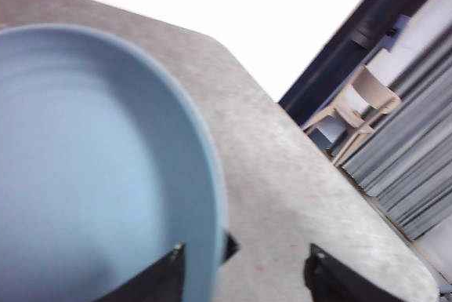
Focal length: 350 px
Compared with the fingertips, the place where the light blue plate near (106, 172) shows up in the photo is higher.
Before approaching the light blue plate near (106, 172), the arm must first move 8.6 cm left and 0.3 cm up.
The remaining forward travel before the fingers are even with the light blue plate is 9.1 cm.
